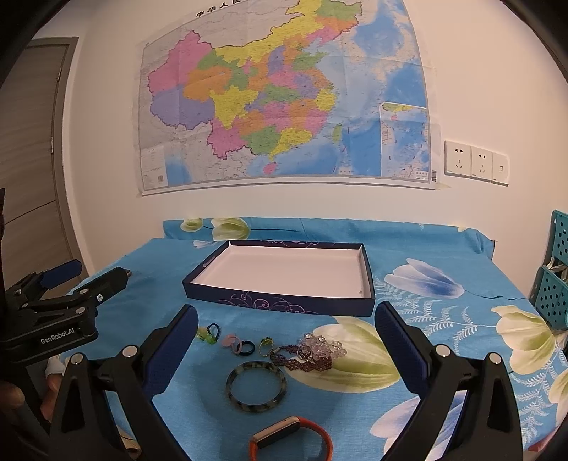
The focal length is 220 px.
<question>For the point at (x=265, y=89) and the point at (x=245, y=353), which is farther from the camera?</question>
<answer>point at (x=265, y=89)</answer>
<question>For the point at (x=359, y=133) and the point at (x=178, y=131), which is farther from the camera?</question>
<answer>point at (x=178, y=131)</answer>
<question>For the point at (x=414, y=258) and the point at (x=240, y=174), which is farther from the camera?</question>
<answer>point at (x=240, y=174)</answer>
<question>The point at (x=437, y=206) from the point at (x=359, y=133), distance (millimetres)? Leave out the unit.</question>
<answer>274</answer>
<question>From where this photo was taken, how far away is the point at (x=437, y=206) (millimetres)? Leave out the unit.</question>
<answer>459</answer>
